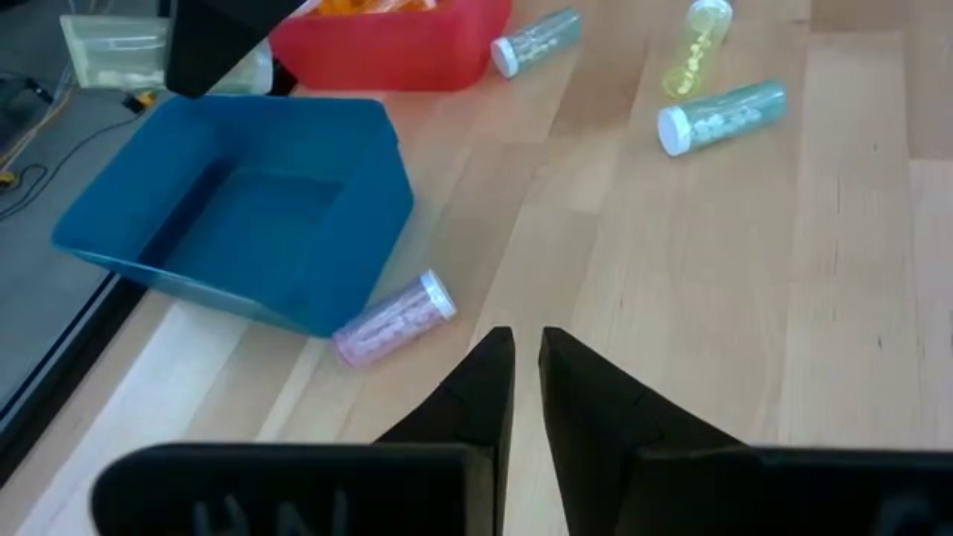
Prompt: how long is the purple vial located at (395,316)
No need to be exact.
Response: 6 cm.

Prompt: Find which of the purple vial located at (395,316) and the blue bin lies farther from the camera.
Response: The blue bin.

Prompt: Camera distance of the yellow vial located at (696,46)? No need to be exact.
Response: 32 cm.

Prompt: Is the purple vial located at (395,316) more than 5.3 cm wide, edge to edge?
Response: No.

